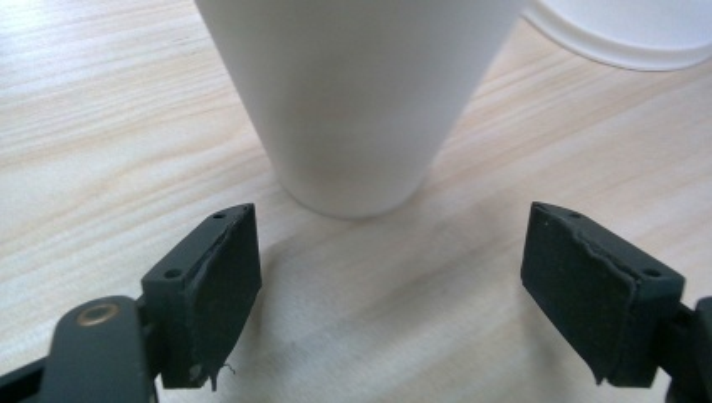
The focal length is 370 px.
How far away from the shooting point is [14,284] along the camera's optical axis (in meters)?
0.11

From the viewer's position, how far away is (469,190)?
13.2 cm

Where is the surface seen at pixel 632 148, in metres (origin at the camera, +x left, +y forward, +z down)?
(-0.112, 0.147, -0.022)

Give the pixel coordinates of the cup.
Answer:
(356,93)

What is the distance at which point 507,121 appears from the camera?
15.1 centimetres

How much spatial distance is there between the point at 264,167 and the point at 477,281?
84 millimetres

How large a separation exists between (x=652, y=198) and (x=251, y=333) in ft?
0.49

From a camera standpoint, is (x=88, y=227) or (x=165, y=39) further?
(x=165, y=39)

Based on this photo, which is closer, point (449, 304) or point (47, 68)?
point (449, 304)

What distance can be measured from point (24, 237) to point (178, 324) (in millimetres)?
94

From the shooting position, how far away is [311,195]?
11.4 centimetres

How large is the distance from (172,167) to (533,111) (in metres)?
0.15

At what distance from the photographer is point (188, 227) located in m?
0.12

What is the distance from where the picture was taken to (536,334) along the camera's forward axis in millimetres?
106

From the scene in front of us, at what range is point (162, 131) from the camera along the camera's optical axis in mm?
137

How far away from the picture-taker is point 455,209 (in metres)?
0.13

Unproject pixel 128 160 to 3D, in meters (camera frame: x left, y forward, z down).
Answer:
(0.083, 0.131, -0.015)

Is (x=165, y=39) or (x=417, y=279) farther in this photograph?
(x=165, y=39)
